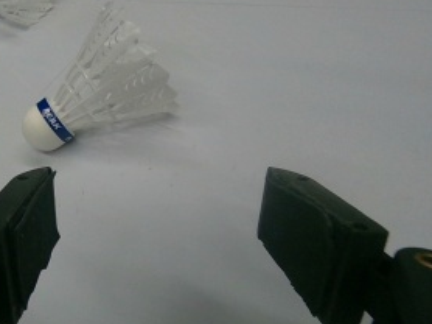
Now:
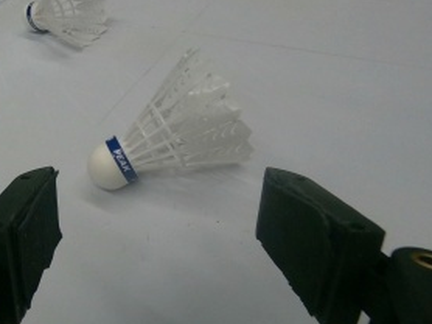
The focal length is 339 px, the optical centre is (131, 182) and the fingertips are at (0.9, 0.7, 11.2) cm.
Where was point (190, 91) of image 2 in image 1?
[106, 41]
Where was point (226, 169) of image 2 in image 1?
[160, 120]
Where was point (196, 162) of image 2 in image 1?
[126, 114]
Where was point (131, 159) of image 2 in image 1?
[61, 117]
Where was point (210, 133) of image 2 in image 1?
[130, 80]
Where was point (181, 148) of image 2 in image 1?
[106, 100]
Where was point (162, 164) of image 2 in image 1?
[92, 119]
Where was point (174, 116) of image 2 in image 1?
[94, 67]
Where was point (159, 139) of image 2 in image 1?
[84, 93]
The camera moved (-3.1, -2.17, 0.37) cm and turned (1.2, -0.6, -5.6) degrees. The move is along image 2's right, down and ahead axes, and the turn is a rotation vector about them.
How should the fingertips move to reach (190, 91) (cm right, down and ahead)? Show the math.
Same point in image 1: (106, 41)
Lens distortion: small
Without the rotation = (106, 41) rotated by (-1.2, 0.6, 5.6) degrees = (123, 48)
Disparity in x = 123 − 190 = -67 px
Pixels from centre = 123 − 131 = -8 px
Depth = (focal length × move right − pixels from centre × move ahead) / disparity = (339 × (-3.1) − (-8) × 0.37) / (-67) = (-1050.9 − (-2.96)) / (-67) = -1047.94 / (-67) = 15.6 cm
Right of the camera = (x − centre x) × depth / focal length = (190 − 131) × 15.6 / 339 = 2.7 cm
Down from the camera = (y − centre y) × depth / focal length = (91 − 182) × 15.6 / 339 = -4.2 cm
From the fingertips = (right, down, depth) − fingertips = (2.7, -4.2, 15.6) − (0.9, 0.7, 11.2) = (1.8, -4.9, 4.4) cm
Between the fingers? no
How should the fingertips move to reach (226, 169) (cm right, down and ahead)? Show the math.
Same point in image 1: (160, 120)
Lens distortion: small
Without the rotation = (160, 120) rotated by (-1.2, 0.6, 5.6) degrees = (169, 131)
Disparity in x = 169 − 226 = -57 px
Pixels from centre = 169 − 131 = 38 px
Depth = (focal length × move right − pixels from centre × move ahead) / disparity = (339 × (-3.1) − 38 × 0.37) / (-57) = (-1050.9 − 14.06) / (-57) = -1064.96 / (-57) = 18.7 cm
Right of the camera = (x − centre x) × depth / focal length = (226 − 131) × 18.7 / 339 = 5.2 cm
Down from the camera = (y − centre y) × depth / focal length = (169 − 182) × 18.7 / 339 = -0.7 cm
From the fingertips = (right, down, depth) − fingertips = (5.2, -0.7, 18.7) − (0.9, 0.7, 11.2) = (4.3, -1.4, 7.5) cm
Between the fingers? no
